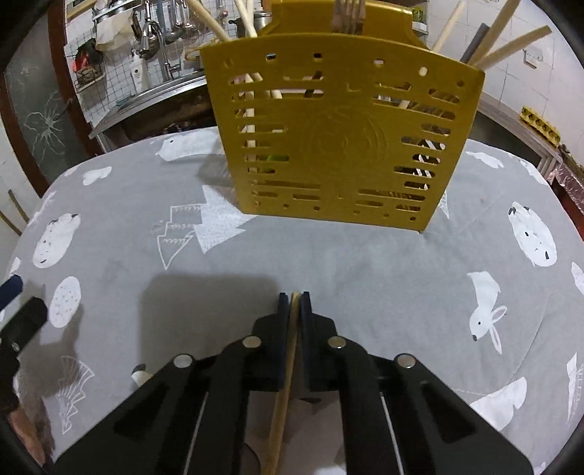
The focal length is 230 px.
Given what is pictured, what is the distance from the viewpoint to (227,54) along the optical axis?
79 mm

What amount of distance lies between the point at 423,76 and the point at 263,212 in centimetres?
14.3

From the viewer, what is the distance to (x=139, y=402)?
0.139ft

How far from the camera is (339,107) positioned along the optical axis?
0.323ft

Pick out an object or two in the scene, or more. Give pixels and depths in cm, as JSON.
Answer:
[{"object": "yellow holder", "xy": [339, 128], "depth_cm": 10.8}, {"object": "table", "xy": [329, 256], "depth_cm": 14.5}]

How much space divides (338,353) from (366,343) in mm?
47

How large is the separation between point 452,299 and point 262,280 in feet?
0.417

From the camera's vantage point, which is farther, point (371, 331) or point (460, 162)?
point (460, 162)

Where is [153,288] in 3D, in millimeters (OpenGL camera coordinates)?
(-97, -34, -133)

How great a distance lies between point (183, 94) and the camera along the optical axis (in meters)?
0.684

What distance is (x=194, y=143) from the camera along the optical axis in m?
0.243

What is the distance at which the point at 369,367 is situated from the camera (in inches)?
2.49

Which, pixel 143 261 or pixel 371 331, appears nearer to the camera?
pixel 371 331

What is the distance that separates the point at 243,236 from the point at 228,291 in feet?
0.139

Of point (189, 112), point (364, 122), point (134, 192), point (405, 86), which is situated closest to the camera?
point (405, 86)

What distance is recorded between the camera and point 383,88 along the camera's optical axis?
85 millimetres

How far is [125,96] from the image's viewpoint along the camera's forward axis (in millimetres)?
814

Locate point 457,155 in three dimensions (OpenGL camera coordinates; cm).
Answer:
(10.0, 5.1, -10.3)
